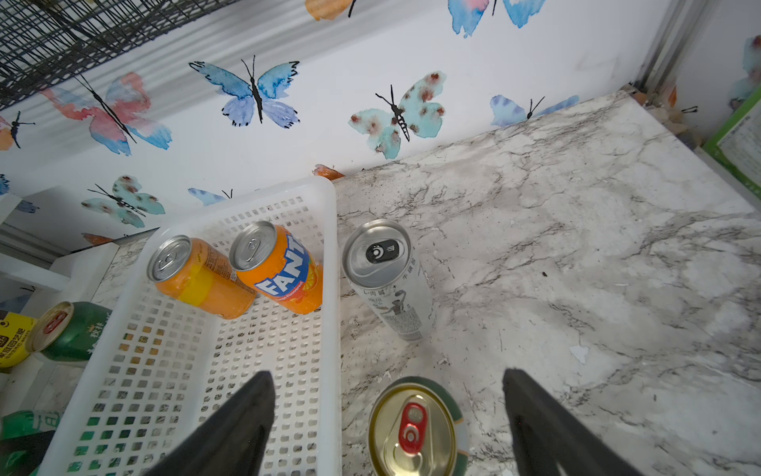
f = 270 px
**In camera-relative terms, what left/right, up/down and forward/back movement carries the gold-topped green can at 67,331 to the position of the slim silver-white can at 381,263? Use m. No need to be exact.**
0.34 m right, then 0.08 m up, then 0.10 m back

**would sliding the gripper to the right take it further from the gold-top can at 418,430? Yes or no?**
no

**Getting the white basket at 173,359 to the gold-top can at 418,430 means moving it which way on screen, right or left?**
right

**Which way in the image should the gripper move, vertically, to close in on the gold-top can at 418,430? Reply with up or down.**
down

